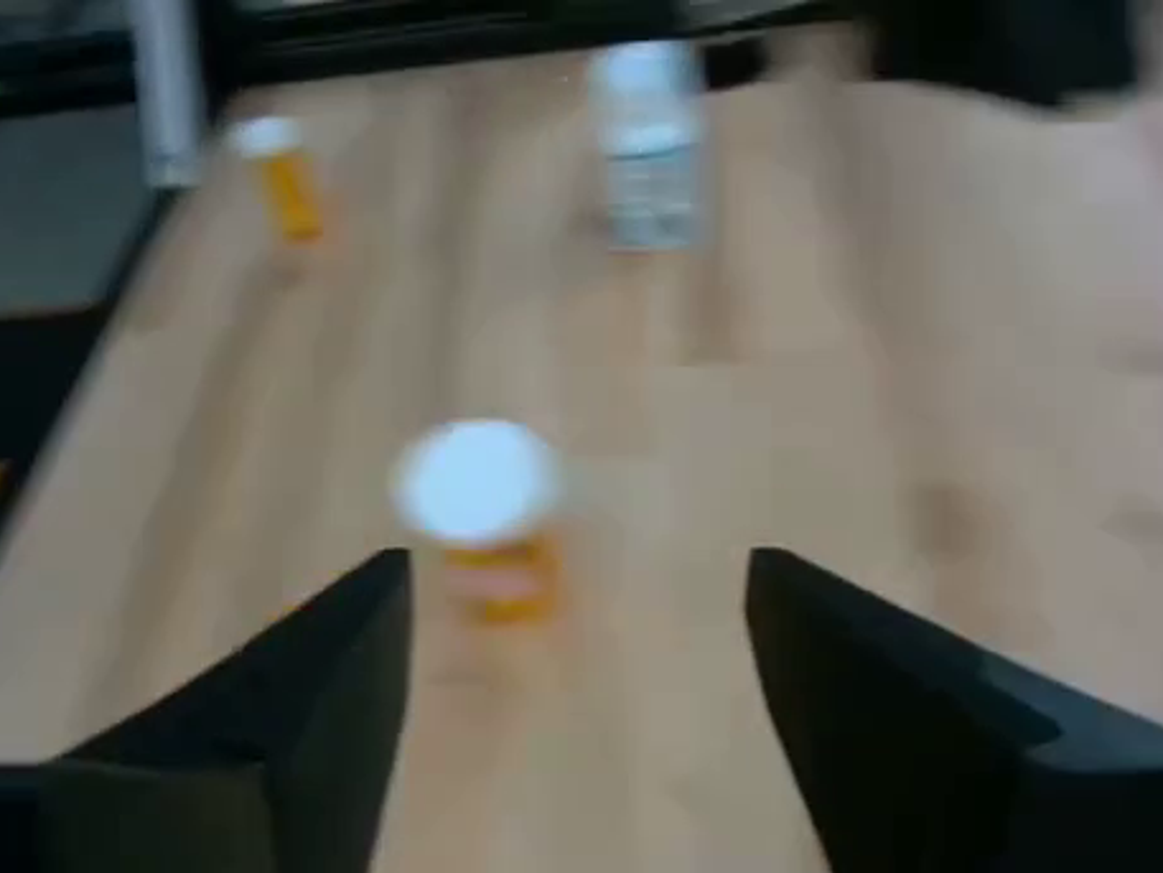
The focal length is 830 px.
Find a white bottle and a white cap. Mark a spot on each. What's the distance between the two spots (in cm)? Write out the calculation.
White bottle: at (647, 85), depth ≈ 34.7 cm
White cap: at (479, 479), depth ≈ 25.4 cm
Gap across the image ≈ 17.6 cm
Depth gap = 34.7 - 25.4 = 9.3 cm
Distance = sqrt(gap across the image^2 + depth gap^2) = sqrt(17.6^2 + 9.3^2) = 19.9 cm
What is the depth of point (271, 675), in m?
0.071
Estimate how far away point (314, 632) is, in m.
0.080
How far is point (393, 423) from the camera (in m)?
0.360
